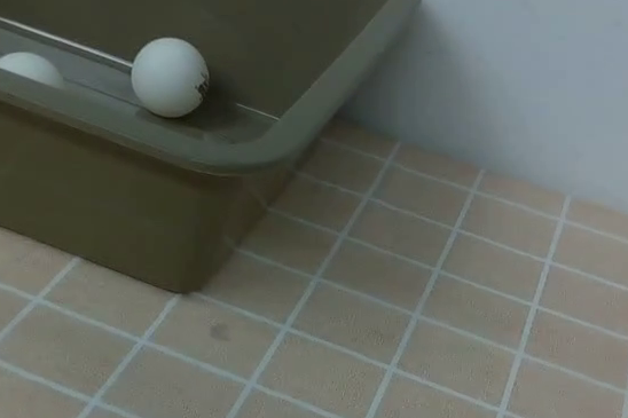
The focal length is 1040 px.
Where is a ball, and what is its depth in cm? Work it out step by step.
Location: (171, 73)
Edges: (141, 49), (197, 105)
Apparent size = sqrt((197 - 141)^2 + (105 - 49)^2) = 79 px
Physical size ≈ 4.0 cm
Distance from the camera = focal length * physical size / apparent size = 1040 * 4.0 / 79 = 52.7 cm
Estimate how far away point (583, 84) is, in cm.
53.3
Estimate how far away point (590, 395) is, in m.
0.440
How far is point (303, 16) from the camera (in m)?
0.540
